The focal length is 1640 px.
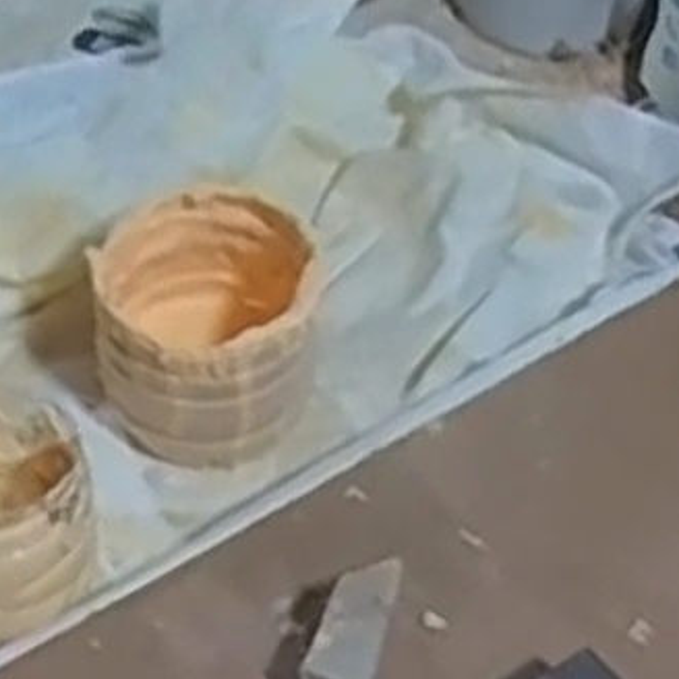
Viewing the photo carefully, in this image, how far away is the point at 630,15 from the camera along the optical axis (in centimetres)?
69.2

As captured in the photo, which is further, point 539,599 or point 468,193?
point 468,193

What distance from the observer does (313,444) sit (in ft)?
1.814

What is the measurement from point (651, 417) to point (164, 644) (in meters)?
0.178

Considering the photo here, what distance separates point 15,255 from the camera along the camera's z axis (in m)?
0.571

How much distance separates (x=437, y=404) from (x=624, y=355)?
6.5 cm

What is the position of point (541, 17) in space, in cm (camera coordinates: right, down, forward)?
(8.2, -13.1, 69.2)

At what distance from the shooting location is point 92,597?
49.8 cm

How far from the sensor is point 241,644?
0.488 metres

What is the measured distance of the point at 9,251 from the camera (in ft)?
1.870

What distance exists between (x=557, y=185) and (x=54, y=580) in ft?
0.842

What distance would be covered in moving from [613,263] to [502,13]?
0.150 m

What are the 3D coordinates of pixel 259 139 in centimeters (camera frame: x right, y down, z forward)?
(-2.8, -7.0, 58.6)

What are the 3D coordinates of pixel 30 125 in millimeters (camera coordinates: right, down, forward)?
(-116, -80, 614)

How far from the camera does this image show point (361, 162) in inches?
24.67

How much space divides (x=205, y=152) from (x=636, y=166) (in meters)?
0.164

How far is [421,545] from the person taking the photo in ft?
1.684

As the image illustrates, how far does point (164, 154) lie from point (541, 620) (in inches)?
8.12

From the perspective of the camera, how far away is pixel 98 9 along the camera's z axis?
70.2cm
